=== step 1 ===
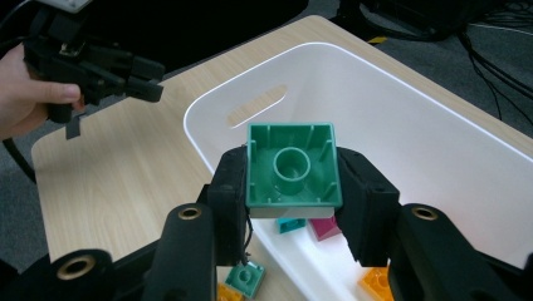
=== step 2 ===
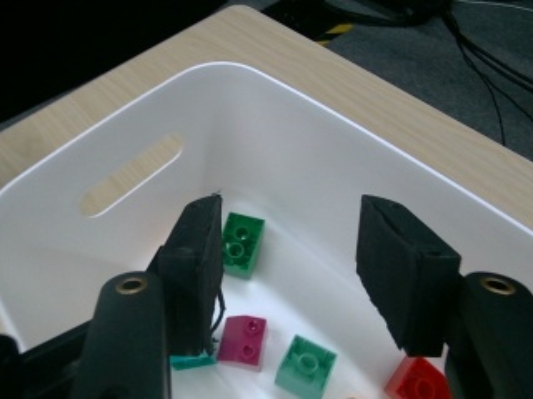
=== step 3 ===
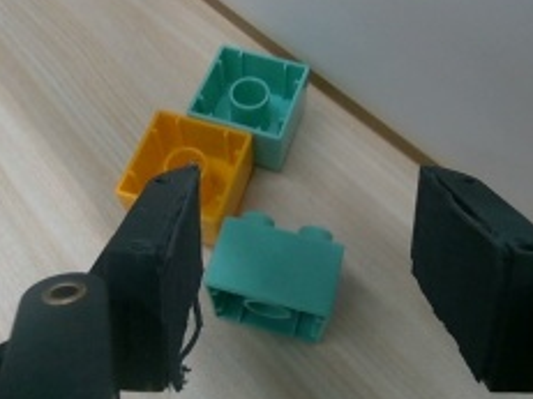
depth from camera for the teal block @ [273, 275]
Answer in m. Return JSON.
{"result_m": 0.123}
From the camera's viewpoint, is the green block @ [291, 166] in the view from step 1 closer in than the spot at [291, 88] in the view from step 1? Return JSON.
{"result": true}
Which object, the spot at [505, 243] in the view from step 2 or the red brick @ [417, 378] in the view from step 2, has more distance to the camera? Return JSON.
{"result": "red brick @ [417, 378] in the view from step 2"}
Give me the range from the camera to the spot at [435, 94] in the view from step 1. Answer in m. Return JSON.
{"result_m": 0.437}
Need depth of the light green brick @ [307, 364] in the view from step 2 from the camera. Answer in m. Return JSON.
{"result_m": 0.248}
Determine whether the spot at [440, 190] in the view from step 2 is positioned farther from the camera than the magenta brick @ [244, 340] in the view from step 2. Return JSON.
{"result": false}
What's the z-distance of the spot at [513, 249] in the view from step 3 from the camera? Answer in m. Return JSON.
{"result_m": 0.069}
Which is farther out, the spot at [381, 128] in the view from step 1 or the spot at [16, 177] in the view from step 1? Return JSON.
{"result": "spot at [16, 177] in the view from step 1"}
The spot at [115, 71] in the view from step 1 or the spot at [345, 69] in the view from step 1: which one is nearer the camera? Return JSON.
{"result": "spot at [345, 69] in the view from step 1"}
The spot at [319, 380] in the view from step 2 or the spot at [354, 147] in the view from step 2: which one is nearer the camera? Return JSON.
{"result": "spot at [354, 147] in the view from step 2"}
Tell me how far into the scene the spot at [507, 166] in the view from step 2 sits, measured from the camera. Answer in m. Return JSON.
{"result_m": 0.365}
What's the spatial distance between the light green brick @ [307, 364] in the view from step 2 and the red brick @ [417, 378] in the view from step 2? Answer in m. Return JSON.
{"result_m": 0.072}
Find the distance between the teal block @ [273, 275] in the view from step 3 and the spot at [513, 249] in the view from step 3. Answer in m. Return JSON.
{"result_m": 0.064}
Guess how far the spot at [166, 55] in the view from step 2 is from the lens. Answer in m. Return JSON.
{"result_m": 0.472}
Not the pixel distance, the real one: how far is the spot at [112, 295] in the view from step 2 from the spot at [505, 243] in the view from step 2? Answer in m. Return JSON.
{"result_m": 0.177}
